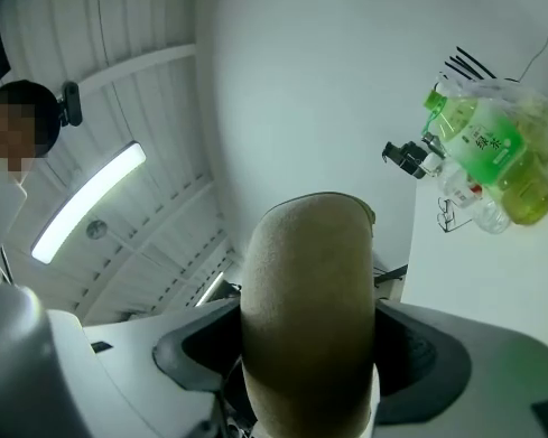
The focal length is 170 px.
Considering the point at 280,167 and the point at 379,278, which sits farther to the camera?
the point at 379,278

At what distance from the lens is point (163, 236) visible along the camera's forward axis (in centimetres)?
247.3

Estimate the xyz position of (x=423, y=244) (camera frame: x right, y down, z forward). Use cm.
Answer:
(49.4, 9.0, 43.1)

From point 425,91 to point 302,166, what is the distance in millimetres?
1005

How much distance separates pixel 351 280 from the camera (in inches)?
3.17

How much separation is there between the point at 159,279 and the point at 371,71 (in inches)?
156.18

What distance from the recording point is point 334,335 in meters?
0.071

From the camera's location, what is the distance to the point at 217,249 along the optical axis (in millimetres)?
4050

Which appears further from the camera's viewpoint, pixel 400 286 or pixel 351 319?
pixel 400 286

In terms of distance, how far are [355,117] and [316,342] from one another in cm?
109.7

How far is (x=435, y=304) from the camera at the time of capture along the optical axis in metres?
0.263

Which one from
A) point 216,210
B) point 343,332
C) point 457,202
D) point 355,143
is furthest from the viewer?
point 216,210

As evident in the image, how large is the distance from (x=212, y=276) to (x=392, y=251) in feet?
14.903

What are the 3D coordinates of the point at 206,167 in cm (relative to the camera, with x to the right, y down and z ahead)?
(-101.6, -75.9, 244.2)

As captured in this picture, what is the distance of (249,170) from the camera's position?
1.842 metres

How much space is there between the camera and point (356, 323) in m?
0.073

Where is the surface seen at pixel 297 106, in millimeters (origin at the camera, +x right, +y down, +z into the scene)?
(136, -754, 1004)

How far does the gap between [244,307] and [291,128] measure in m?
1.292

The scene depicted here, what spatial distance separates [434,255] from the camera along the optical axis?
0.351m

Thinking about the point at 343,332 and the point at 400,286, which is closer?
the point at 343,332

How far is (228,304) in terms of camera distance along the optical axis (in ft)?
0.318

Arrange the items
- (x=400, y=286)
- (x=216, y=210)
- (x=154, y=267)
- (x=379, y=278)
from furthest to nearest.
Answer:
(x=216, y=210), (x=154, y=267), (x=379, y=278), (x=400, y=286)

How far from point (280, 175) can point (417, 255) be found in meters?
1.348
